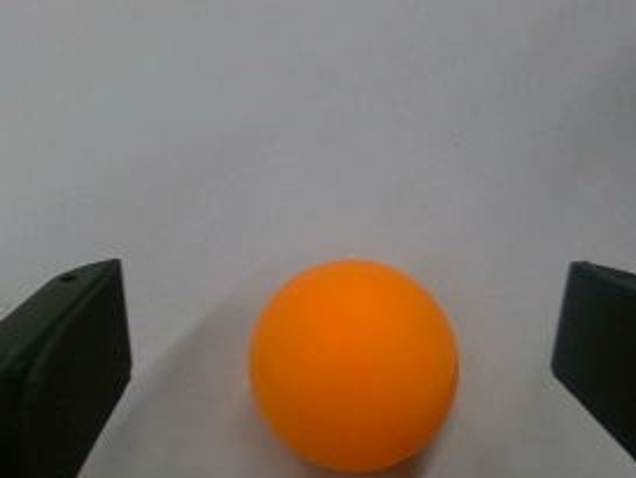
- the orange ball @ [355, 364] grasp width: 3.9 cm
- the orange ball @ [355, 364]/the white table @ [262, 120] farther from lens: the white table
